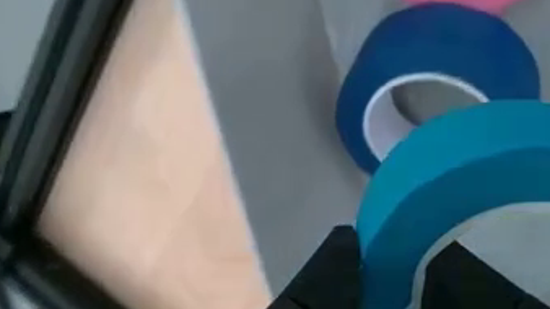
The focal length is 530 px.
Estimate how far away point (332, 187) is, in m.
0.178
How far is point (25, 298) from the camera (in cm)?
26.1
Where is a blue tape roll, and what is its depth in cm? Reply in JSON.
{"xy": [445, 43], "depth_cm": 15.2}
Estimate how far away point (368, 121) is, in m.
0.166
